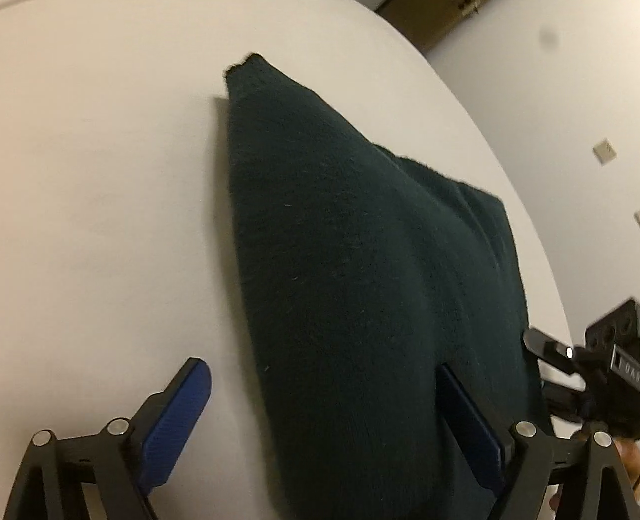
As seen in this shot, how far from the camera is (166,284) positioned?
9.2 cm

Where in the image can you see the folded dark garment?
[362,308]

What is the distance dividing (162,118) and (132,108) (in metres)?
0.02

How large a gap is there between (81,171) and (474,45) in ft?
7.20

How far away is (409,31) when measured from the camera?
169.4 cm

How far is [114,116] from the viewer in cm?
10.4

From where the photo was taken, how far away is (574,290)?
0.99m

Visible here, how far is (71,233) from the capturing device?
0.256ft

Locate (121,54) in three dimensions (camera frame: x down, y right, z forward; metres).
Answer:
(-0.119, -0.111, 0.118)

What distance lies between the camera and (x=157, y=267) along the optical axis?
0.09 meters

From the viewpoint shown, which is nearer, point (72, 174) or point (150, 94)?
point (72, 174)

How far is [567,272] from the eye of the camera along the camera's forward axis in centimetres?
102.2

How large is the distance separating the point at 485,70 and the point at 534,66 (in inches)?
12.83

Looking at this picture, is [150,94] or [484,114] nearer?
[150,94]

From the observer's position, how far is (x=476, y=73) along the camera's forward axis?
56.78 inches

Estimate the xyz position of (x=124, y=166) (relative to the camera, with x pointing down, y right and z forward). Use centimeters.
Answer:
(-3.8, -7.6, 10.0)

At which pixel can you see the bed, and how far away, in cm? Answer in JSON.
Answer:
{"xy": [73, 183], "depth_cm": 8.4}

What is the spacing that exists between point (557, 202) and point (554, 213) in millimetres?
58
